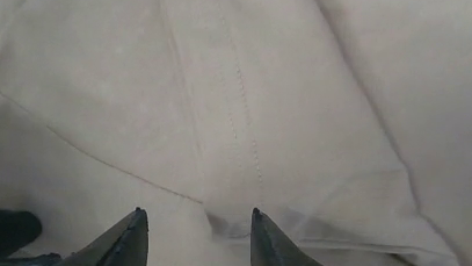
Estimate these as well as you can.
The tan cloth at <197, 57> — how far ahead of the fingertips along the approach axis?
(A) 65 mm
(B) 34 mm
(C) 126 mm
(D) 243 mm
A
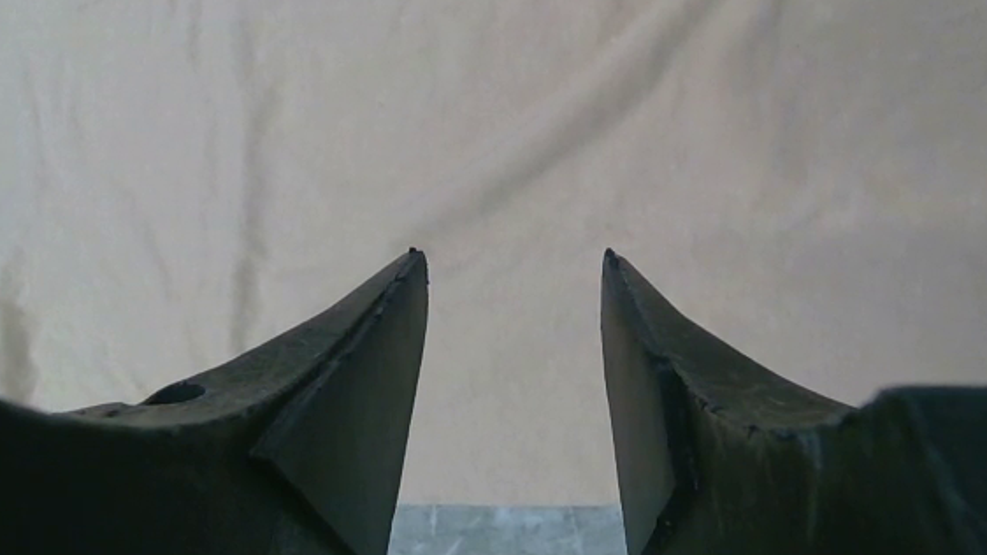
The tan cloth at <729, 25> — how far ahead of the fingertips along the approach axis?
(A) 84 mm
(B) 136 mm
B
